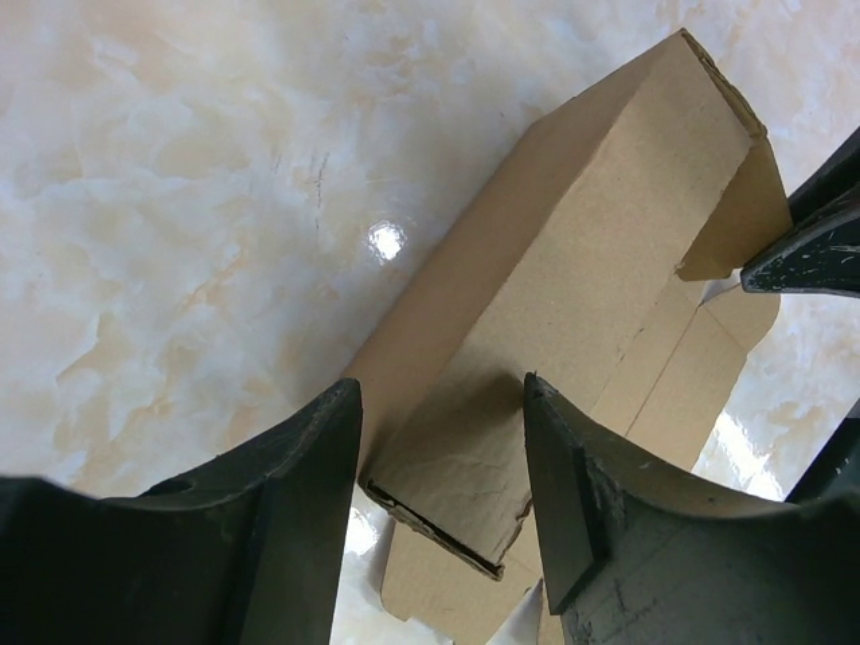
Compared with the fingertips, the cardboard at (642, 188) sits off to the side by 6.5 cm to the right.
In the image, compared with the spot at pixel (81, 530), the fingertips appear higher.
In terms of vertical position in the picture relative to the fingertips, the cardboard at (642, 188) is further up.
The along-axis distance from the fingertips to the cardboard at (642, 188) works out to 6.1 cm.
